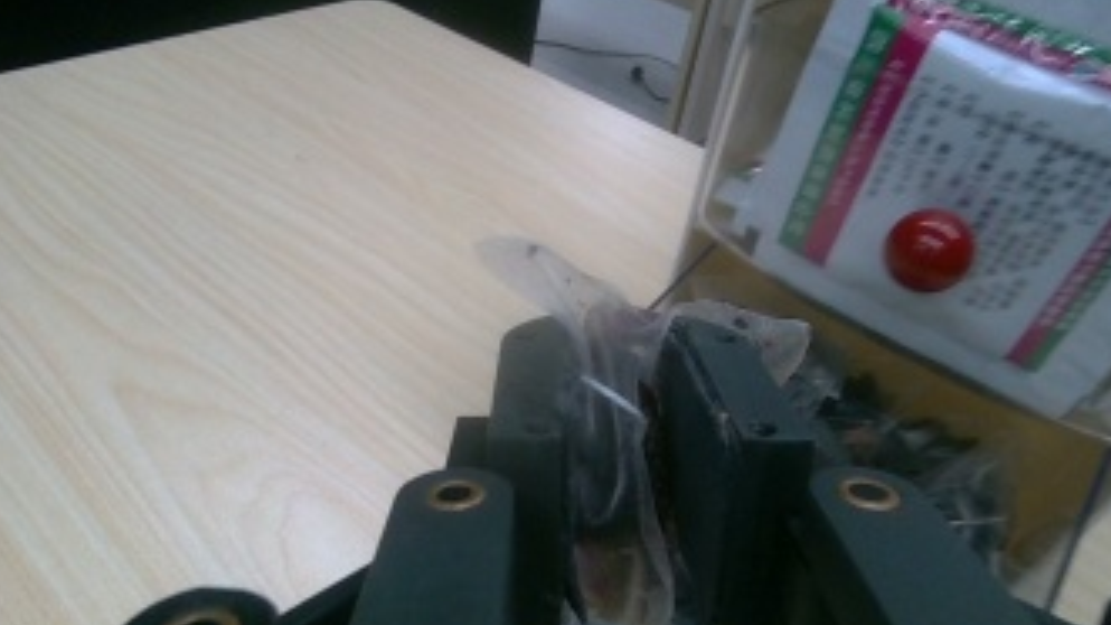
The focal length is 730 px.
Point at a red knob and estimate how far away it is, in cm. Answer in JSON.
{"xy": [931, 246], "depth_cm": 14.7}
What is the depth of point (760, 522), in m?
0.08
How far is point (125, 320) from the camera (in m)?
0.30
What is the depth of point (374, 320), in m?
0.31
